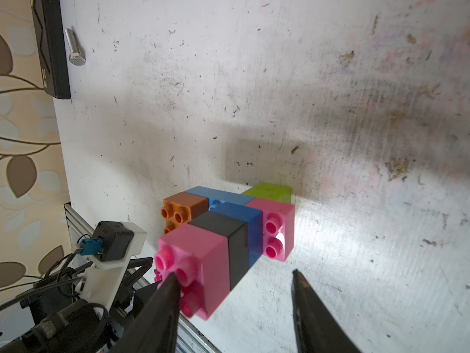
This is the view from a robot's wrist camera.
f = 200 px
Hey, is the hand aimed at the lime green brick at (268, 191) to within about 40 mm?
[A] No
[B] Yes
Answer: B
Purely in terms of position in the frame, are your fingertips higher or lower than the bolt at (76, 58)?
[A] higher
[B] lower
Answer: B
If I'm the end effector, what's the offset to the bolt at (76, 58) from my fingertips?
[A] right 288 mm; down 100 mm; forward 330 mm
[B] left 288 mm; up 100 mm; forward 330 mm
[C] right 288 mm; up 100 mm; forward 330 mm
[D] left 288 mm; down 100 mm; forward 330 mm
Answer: B
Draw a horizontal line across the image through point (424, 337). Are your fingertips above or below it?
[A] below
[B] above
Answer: B
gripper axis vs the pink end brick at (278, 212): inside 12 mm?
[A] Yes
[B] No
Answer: B
